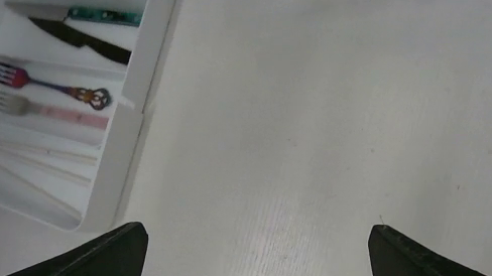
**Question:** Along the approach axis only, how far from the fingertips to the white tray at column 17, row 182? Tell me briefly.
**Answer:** 21 centimeters or so.

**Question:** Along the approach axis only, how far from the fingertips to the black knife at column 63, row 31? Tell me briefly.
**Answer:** 35 centimeters or so.

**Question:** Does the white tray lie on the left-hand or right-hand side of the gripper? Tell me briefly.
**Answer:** Left, that's it.

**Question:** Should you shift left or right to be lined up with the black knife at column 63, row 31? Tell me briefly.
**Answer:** Confirmed: left.

